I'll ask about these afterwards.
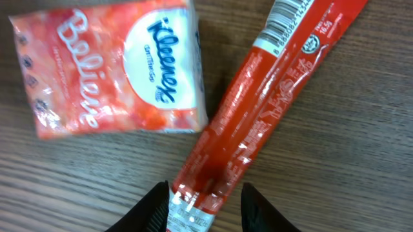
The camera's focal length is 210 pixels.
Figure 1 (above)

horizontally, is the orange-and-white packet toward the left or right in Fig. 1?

right

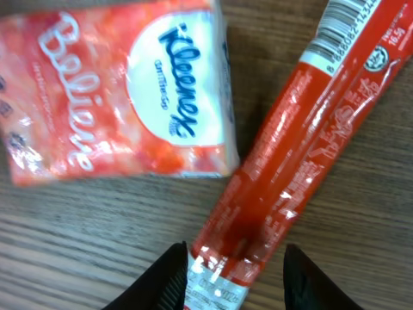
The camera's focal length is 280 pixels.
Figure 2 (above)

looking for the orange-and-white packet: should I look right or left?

right

